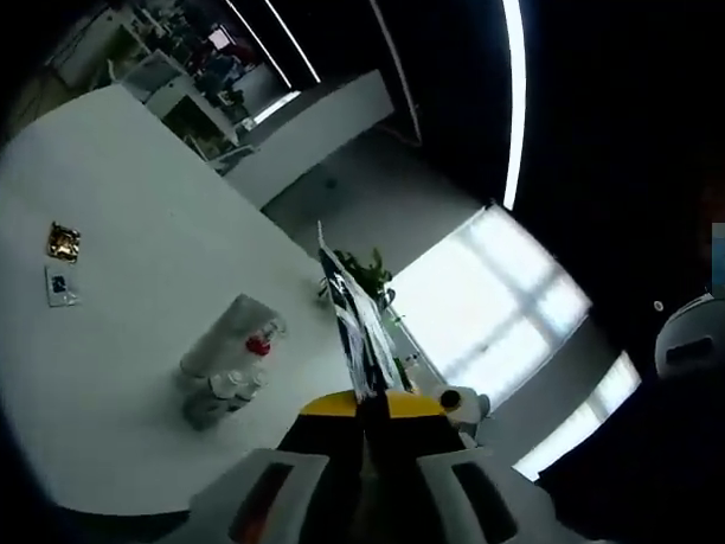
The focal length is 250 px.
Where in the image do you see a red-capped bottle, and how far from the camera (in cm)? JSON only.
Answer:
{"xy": [260, 345], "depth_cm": 29.3}

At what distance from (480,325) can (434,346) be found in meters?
0.516

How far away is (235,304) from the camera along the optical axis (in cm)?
23.5

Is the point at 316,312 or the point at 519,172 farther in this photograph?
the point at 519,172

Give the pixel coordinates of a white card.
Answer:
(59, 286)

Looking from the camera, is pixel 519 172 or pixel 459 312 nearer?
pixel 519 172

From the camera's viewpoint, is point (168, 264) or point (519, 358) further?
point (519, 358)

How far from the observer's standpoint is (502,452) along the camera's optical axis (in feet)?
5.287

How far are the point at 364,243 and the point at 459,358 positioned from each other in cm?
170.7

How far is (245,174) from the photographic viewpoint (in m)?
2.609

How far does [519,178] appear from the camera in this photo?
187.8cm

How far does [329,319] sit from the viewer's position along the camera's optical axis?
1120mm

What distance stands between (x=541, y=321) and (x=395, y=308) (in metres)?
1.596

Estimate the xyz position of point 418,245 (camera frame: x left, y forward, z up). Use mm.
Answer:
(-639, 2791, 298)

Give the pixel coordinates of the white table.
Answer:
(114, 384)

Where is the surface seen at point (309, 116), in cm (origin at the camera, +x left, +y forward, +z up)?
(62.2, 246.9, 180.7)

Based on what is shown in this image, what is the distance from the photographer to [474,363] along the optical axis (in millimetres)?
2139

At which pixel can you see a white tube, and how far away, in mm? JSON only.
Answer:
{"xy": [233, 331], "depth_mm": 249}

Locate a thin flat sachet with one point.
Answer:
[352,319]

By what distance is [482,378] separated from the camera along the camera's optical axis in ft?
6.717

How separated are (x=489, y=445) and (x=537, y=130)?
2902 millimetres

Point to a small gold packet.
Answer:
[63,242]

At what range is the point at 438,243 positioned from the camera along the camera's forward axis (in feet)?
8.938
